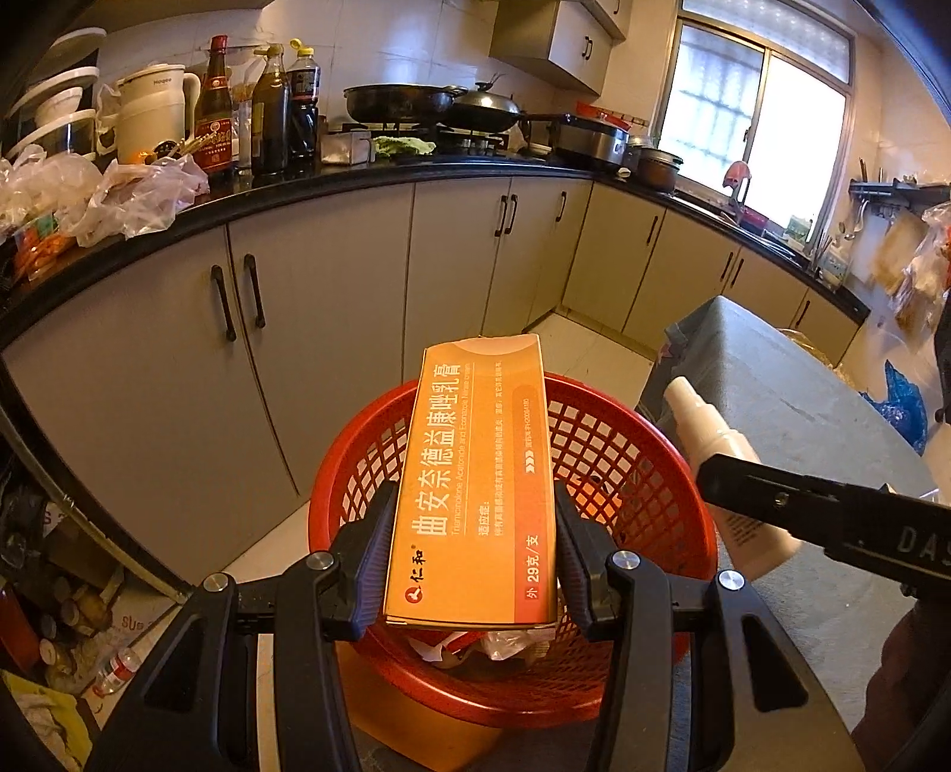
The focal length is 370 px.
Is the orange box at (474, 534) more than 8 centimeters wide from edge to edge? no
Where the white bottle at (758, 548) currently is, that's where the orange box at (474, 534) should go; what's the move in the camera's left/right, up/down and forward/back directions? right: 10 centimeters, down: 2 centimeters and back: 0 centimeters
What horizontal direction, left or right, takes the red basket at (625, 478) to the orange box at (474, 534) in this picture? left
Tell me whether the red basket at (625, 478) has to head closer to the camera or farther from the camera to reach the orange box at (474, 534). closer
